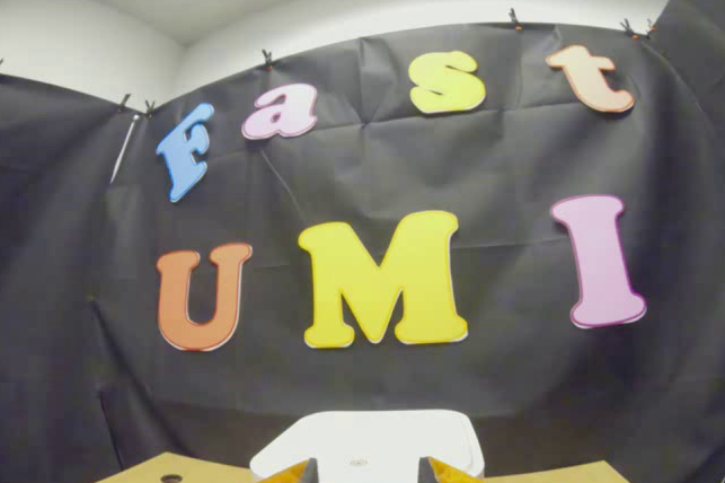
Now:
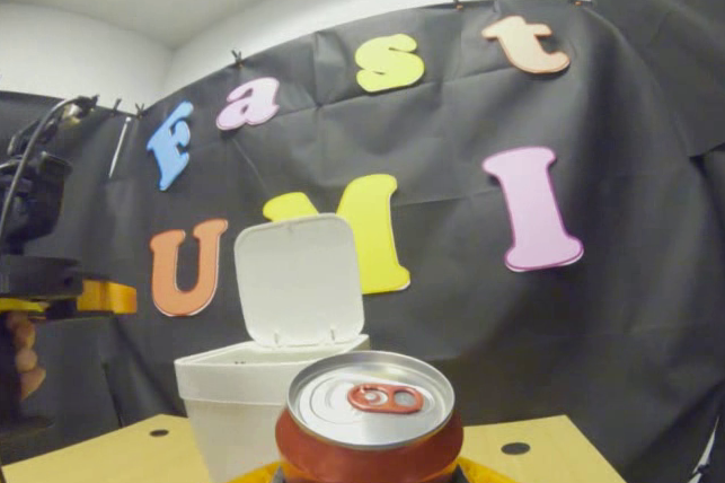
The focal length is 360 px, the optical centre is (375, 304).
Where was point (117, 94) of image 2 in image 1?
[126, 88]
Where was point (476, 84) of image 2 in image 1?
[539, 116]
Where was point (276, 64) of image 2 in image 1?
[314, 70]
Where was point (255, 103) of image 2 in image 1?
[289, 112]
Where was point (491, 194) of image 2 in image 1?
[557, 243]
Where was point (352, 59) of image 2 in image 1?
[404, 73]
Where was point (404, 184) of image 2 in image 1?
[464, 224]
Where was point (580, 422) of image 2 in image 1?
[619, 467]
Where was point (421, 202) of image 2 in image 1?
[481, 246]
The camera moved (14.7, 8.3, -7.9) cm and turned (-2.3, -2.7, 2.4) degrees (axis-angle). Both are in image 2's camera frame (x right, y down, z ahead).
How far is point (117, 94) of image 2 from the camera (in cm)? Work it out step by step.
Same point in image 1: (126, 88)
Lens distortion: too large to triangulate
Depth ≈ 108.9 cm
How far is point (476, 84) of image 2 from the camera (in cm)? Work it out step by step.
Same point in image 1: (539, 116)
Lens distortion: too large to triangulate
Depth ≈ 72.7 cm
